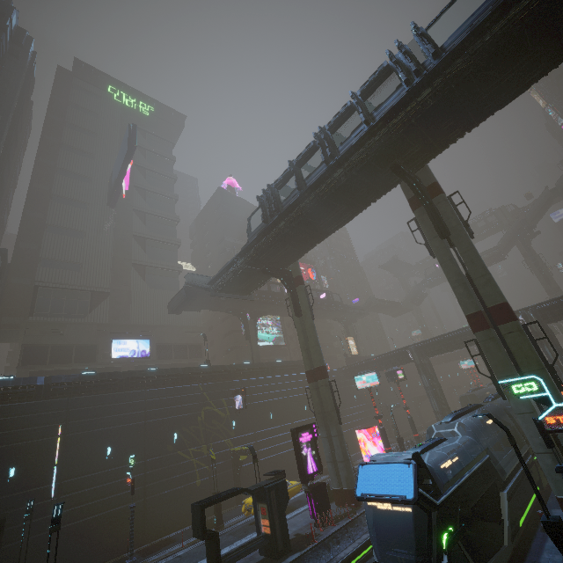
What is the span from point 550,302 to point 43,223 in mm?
69760

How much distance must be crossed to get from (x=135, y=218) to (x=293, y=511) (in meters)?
51.4

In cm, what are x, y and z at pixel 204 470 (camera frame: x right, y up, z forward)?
(-758, -1857, 2770)

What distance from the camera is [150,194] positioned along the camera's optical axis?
58.4 meters

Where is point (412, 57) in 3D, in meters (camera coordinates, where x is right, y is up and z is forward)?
(7.17, 12.30, 15.46)

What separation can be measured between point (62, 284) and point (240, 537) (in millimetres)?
39438

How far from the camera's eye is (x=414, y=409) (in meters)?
56.1

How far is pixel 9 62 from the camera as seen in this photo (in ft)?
167

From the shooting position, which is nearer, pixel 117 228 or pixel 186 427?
pixel 186 427

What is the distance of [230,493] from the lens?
52.2 feet

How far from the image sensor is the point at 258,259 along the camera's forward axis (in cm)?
2592

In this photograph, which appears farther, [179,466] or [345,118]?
[179,466]

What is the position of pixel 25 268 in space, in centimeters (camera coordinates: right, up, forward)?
(-3741, 186, 4106)

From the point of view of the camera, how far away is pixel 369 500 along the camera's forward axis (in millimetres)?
10430

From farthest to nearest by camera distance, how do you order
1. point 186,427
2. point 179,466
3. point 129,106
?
point 129,106 > point 186,427 > point 179,466

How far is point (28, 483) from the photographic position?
801 inches

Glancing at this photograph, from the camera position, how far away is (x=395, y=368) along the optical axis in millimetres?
34812

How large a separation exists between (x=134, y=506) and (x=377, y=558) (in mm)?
17729

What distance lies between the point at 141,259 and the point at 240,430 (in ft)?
112

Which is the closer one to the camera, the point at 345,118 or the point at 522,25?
the point at 522,25

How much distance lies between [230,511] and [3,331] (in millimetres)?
36947

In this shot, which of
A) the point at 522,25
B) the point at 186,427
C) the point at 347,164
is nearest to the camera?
the point at 522,25

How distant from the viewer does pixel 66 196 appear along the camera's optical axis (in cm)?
4656
